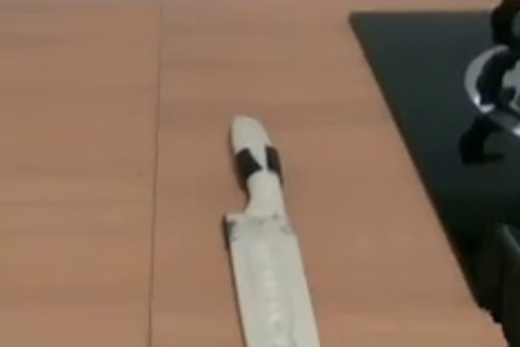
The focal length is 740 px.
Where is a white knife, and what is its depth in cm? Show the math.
Pixel: (272, 285)
Edge pixels: (233, 272), (301, 258)
Size in pixels = sqrt((301 - 233)**2 + (272 - 258)**2) = 69 px
Physical size ~ 4.2 cm
Depth = focal length * physical size / size in pixels = 740 * 4.2 / 69 = 45.0 cm
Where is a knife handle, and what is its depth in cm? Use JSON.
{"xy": [256, 154], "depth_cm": 51.8}
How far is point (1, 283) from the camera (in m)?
0.45
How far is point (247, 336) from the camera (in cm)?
40.9
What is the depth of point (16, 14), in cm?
73.9
